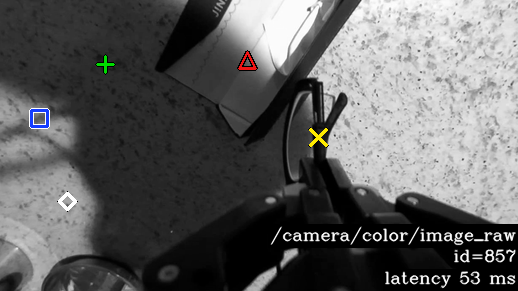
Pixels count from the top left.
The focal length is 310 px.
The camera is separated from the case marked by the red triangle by 30.1 centimeters.
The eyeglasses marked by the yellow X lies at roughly 17.9 centimeters from the camera.
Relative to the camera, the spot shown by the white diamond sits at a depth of 39.6 centimeters.
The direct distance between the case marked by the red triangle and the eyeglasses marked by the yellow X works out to 15.2 centimeters.
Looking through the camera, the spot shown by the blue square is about 35.1 centimeters away.
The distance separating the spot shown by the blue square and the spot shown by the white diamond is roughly 11.1 centimeters.
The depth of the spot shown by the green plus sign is 31.8 centimeters.
